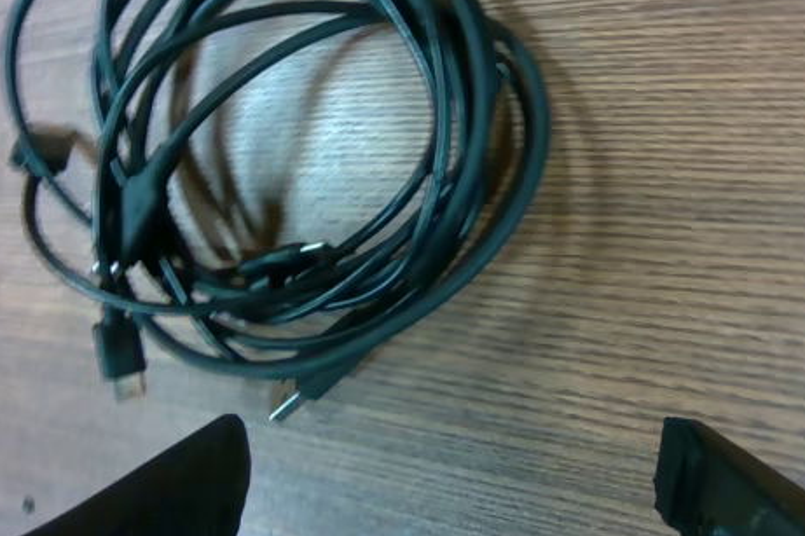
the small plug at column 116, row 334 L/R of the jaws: Left
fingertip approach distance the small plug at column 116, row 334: 5.4 cm
